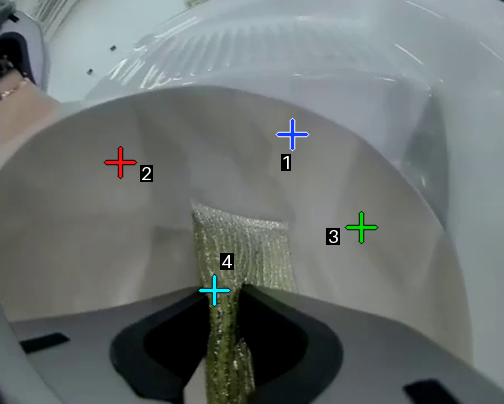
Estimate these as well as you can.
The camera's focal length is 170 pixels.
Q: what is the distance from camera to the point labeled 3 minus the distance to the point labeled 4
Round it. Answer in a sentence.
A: That's about 3 cm.
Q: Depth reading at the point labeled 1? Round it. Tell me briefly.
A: Maybe 12 cm.
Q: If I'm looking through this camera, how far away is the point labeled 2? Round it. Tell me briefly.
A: Approximately 12 cm.
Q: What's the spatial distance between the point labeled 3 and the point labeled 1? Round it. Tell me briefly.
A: roughly 9 cm
